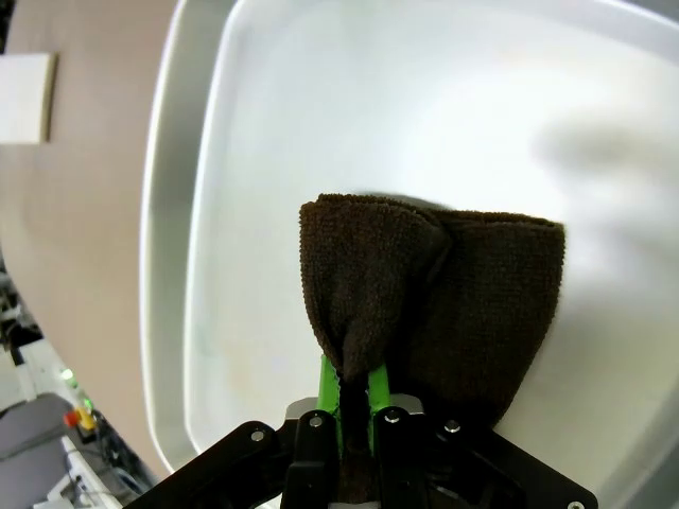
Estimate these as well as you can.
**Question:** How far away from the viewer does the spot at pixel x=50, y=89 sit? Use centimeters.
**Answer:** about 32.5 centimeters

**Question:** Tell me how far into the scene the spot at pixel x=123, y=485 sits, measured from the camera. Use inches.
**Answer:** about 28.8 inches

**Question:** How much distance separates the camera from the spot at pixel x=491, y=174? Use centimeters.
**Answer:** about 12.7 centimeters

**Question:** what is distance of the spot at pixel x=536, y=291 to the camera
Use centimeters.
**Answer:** about 11.5 centimeters

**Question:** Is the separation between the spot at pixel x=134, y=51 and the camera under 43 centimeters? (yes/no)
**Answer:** yes

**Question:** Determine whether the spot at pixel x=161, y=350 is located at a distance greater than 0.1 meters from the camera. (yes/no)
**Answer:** yes

